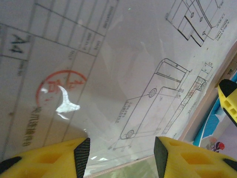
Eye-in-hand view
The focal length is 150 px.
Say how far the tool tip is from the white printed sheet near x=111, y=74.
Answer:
roughly 1.6 inches
